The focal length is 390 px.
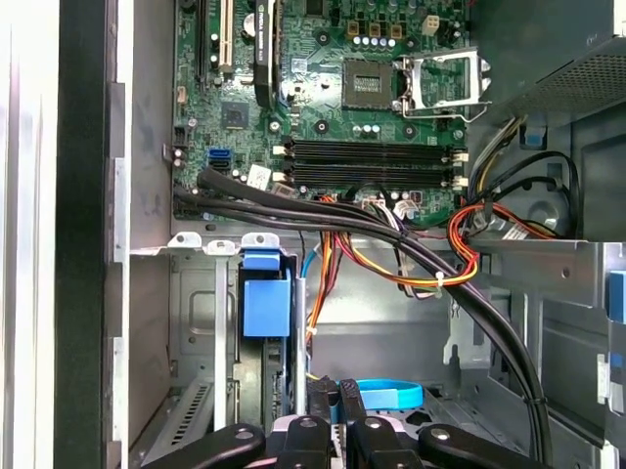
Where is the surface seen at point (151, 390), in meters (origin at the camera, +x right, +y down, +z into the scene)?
(-0.109, 0.102, 0.258)

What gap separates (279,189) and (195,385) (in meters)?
0.18

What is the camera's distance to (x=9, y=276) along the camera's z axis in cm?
31.6

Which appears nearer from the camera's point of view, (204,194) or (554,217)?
(204,194)

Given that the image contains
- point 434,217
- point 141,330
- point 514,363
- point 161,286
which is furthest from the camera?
point 434,217

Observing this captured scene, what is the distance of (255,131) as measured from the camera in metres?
0.32

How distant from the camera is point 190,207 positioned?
0.989 ft

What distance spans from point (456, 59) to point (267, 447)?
33.6 cm

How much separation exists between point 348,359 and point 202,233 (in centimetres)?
16.8

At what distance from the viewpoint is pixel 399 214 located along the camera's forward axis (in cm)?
31.5

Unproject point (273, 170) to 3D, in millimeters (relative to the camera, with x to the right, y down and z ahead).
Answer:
(-33, -56, 318)

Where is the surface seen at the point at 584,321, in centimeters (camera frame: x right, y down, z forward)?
(15.2, 4.7, 21.5)

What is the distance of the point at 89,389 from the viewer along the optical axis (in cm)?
15.6

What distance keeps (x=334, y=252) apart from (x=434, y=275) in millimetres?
71

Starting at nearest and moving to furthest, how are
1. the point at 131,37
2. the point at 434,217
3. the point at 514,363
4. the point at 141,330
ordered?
1. the point at 131,37
2. the point at 514,363
3. the point at 141,330
4. the point at 434,217

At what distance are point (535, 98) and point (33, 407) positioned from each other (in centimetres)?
46.7

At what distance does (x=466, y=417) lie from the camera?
0.988 ft

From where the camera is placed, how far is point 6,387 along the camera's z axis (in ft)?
1.03

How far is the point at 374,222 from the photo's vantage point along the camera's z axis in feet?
0.88

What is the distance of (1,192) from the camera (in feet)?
1.03

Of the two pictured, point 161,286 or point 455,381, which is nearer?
point 161,286

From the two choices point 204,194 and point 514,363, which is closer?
point 514,363

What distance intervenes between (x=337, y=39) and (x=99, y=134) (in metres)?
0.24
